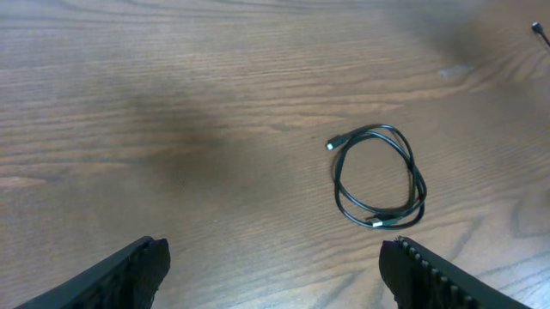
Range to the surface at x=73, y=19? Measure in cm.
34.3
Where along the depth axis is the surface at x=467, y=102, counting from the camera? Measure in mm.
444
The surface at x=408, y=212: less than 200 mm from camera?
no
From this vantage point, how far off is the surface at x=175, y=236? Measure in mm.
276
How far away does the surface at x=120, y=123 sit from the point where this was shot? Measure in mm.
307
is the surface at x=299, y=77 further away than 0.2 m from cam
yes
